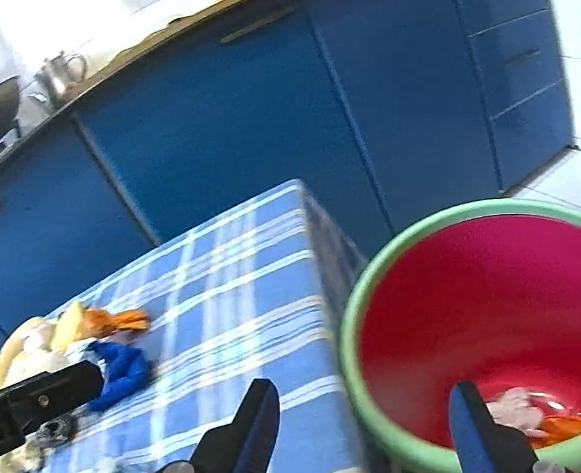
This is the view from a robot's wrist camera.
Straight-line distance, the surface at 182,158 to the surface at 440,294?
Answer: 22.3 inches
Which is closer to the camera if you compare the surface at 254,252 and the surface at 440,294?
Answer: The surface at 440,294
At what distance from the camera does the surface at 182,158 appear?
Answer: 30.6 inches
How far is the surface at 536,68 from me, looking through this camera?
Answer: 40.4 inches
